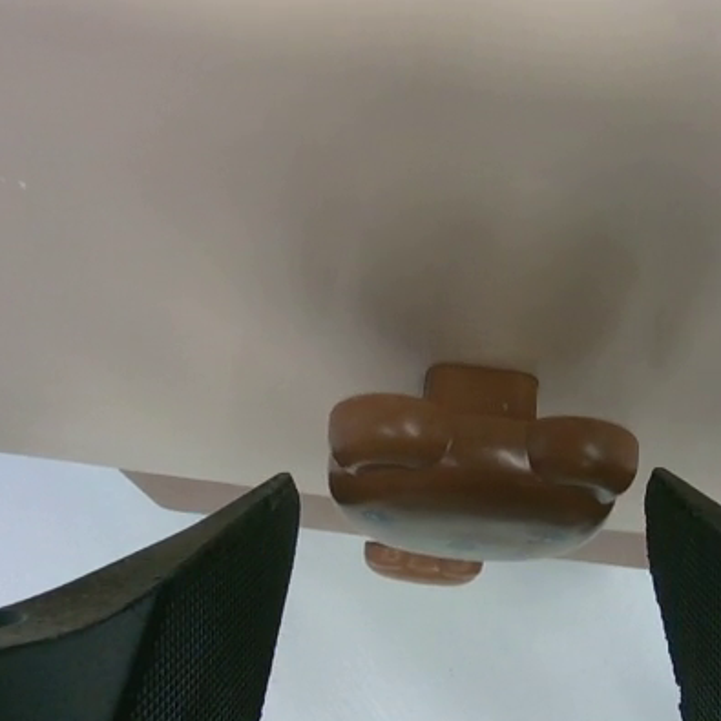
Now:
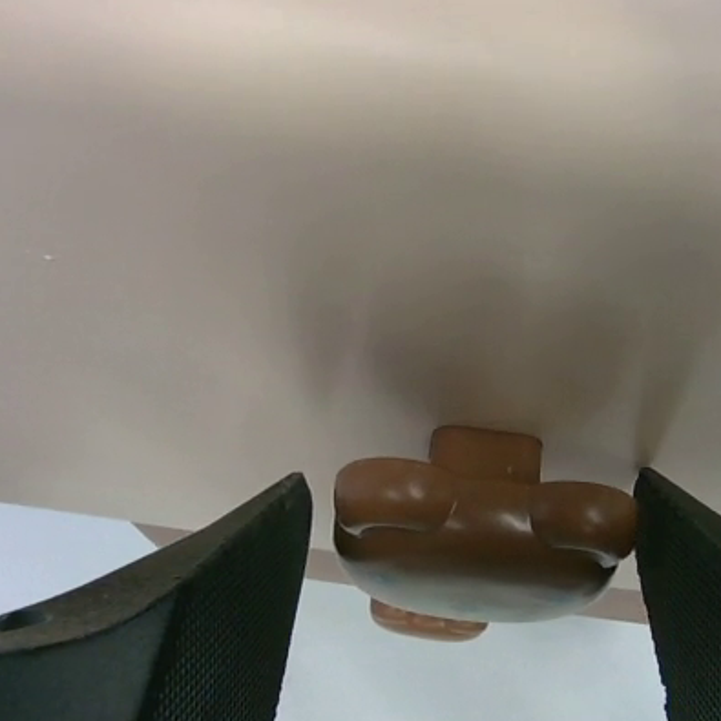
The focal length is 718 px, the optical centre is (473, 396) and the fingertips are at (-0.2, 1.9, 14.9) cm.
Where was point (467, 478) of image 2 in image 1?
[463, 414]
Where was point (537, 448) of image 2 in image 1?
[533, 385]
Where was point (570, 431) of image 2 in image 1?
[566, 369]
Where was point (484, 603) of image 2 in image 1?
[480, 541]
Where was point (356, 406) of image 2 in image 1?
[348, 346]
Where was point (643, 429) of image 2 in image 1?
[638, 369]
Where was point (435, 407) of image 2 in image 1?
[429, 346]
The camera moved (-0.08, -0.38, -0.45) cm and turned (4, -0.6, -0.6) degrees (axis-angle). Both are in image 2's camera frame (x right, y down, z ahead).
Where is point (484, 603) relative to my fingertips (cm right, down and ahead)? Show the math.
Same point in image 1: (480, 541)
Lens distortion: small
With the camera's turn undone = (480, 541) rotated by (-4, 0.6, 0.6) degrees = (486, 594)
Disparity in y = 594 − 603 = -9 px, too small to triangulate
Depth by eye ≈ 13.4 cm
Right of the camera = (x − centre x) × depth / focal length = (484 − 473) × 13.4 / 718 = 0.2 cm
Down from the camera = (y − centre y) × depth / focal length = (603 − 396) × 13.4 / 718 = 3.9 cm
From the fingertips = (right, down, depth) − fingertips = (0.2, 3.9, 13.4) − (-0.2, 1.9, 14.9) = (0.4, 2.0, -1.5) cm
Would closing now pinch that exact spot? maybe
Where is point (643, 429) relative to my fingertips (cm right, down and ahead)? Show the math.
Same point in image 1: (638, 369)
Lens distortion: small
With the camera's turn undone = (638, 369) rotated by (-4, 0.6, 0.6) degrees = (646, 421)
Disparity in y = 421 − 429 = -8 px, too small to triangulate
Depth by eye ≈ 13.2 cm
Right of the camera = (x − centre x) × depth / focal length = (643 − 473) × 13.2 / 718 = 3.1 cm
Down from the camera = (y − centre y) × depth / focal length = (429 − 396) × 13.2 / 718 = 0.6 cm
From the fingertips = (right, down, depth) − fingertips = (3.1, 0.6, 13.2) − (-0.2, 1.9, 14.9) = (3.3, -1.3, -1.7) cm
Would closing now pinch that exact spot? no
